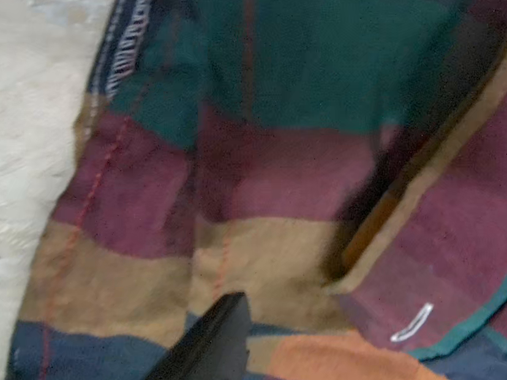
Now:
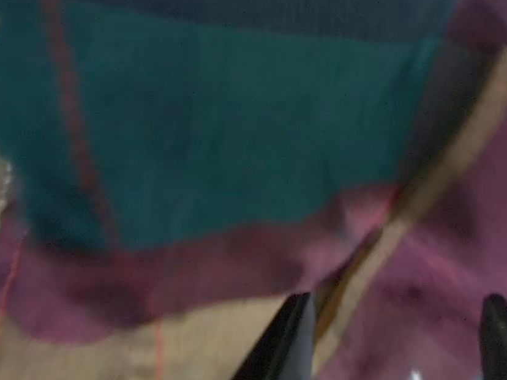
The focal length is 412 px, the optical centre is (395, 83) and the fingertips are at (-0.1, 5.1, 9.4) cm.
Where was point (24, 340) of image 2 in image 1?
[96, 251]
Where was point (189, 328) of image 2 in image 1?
[248, 240]
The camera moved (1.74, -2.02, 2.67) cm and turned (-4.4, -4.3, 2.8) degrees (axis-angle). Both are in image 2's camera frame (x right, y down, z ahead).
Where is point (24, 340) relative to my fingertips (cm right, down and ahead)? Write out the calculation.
In image 1: (96, 251)
Lens distortion: small
Without the rotation = (96, 251) rotated by (4.4, 4.3, -2.8) degrees = (155, 221)
Disparity in x = 155 − 24 = 131 px
Pixels from centre = 155 − 395 = -240 px
Depth = (focal length × move right − pixels from centre × move ahead) ÷ disparity = (412 × 1.74 − (-240) × 2.67) ÷ 131 = (716.88 − (-640.8)) ÷ 131 = 1357.68 ÷ 131 = 10.4 cm
Right of the camera ≈ -9.4 cm
Down from the camera ≈ 6.1 cm
Offset = (right, down, depth) − fingertips = (-9.4, 6.1, 10.4) − (-0.1, 5.1, 9.4) = (-9.3, 1.0, 1.0) cm
Between the fingers? no
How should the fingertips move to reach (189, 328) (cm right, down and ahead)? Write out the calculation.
In image 1: (248, 240)
Lens distortion: small
Without the rotation = (248, 240) rotated by (4.4, 4.3, -2.8) degrees = (292, 208)
Disparity in y = 208 − 328 = -120 px
Pixels from centre = 208 − 83 = 125 px
Depth = (focal length × move down − pixels from centre × move ahead) ÷ disparity = (412 × (-2.02) − 125 × 2.67) ÷ (-120) = (-832.24 − 333.75) ÷ (-120) = -1165.99 ÷ (-120) = 9.7 cm
Right of the camera ≈ -4.9 cm
Down from the camera ≈ 5.4 cm
Offset = (right, down, depth) − fingertips = (-4.9, 5.4, 9.7) − (-0.1, 5.1, 9.4) = (-4.8, 0.3, 0.3) cm
Between the fingers? maybe
